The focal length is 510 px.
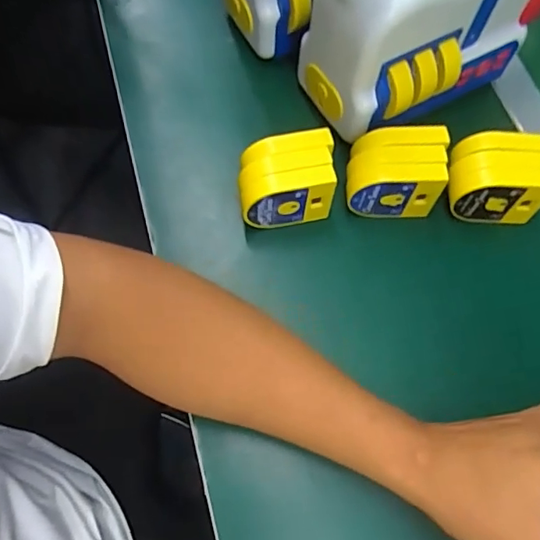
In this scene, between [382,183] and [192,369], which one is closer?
[192,369]

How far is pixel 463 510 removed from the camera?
28.5 centimetres

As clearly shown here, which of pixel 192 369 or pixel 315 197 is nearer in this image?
pixel 192 369

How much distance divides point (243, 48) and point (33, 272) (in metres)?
0.327

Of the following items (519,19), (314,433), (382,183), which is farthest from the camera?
(519,19)

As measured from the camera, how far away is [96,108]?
758mm

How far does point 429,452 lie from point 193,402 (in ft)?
0.498

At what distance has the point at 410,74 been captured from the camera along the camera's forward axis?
1.309 feet

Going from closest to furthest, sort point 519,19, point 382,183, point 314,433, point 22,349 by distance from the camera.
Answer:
point 22,349, point 314,433, point 382,183, point 519,19

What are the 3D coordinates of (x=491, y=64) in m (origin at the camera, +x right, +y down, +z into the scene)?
(0.192, -0.179, 0.445)

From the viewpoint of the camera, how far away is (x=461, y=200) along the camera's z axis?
0.412 meters

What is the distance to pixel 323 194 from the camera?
1.323 feet

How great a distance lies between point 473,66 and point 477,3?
2.59 inches

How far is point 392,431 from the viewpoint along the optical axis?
1.017 feet

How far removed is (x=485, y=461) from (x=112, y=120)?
70.7 cm

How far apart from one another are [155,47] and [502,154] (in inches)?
14.72

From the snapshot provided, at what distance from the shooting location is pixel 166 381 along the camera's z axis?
13.22 inches

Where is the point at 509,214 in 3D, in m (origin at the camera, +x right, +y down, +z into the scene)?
(0.199, -0.046, 0.427)

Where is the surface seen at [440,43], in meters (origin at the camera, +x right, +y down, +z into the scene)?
(0.132, -0.176, 0.397)

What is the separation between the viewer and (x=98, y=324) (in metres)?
0.326

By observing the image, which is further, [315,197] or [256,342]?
[315,197]

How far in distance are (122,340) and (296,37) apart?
31.7cm

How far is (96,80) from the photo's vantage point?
72.1 centimetres
